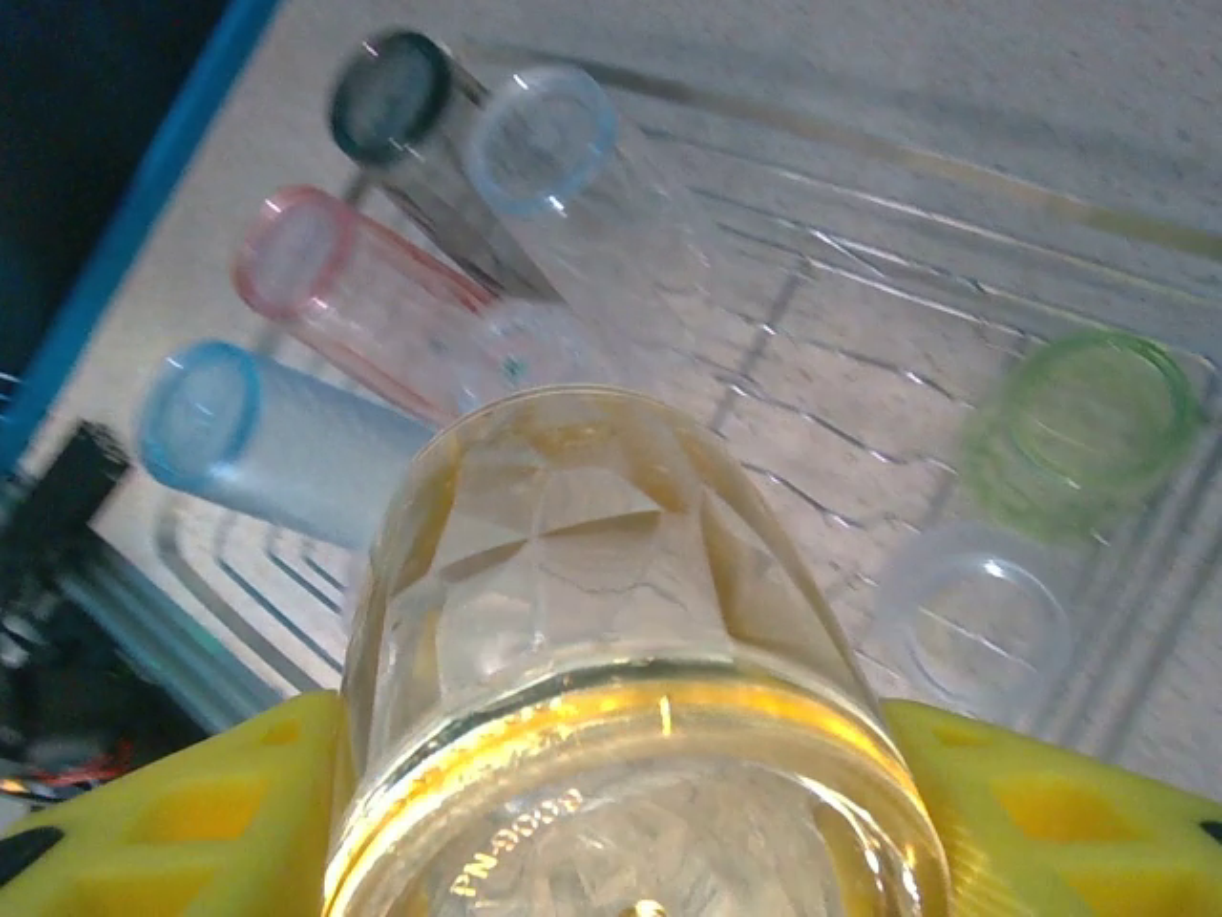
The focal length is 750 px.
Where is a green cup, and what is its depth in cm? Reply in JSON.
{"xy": [1079, 430], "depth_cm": 24.2}
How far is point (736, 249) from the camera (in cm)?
42.1
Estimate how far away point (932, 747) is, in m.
0.081
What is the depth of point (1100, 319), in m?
0.343
